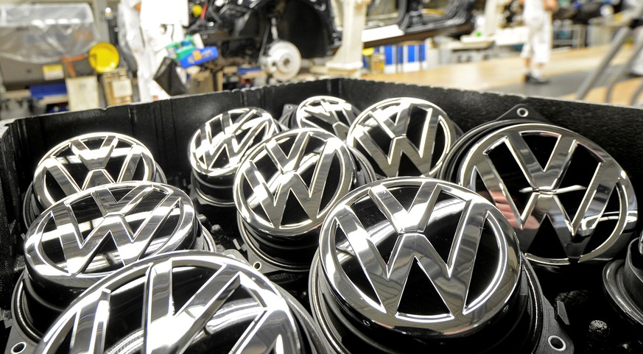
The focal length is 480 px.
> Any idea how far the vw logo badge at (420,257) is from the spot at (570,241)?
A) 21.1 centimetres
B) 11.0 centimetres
B) 11.0 centimetres
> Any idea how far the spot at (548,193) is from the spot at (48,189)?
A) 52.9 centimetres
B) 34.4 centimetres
B) 34.4 centimetres
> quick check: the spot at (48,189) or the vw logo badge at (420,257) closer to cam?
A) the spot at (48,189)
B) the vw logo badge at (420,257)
B) the vw logo badge at (420,257)
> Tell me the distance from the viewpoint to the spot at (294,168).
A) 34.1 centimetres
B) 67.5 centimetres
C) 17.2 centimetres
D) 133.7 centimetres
A) 34.1 centimetres
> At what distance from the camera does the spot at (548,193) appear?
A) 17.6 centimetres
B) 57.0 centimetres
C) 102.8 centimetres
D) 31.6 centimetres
D) 31.6 centimetres
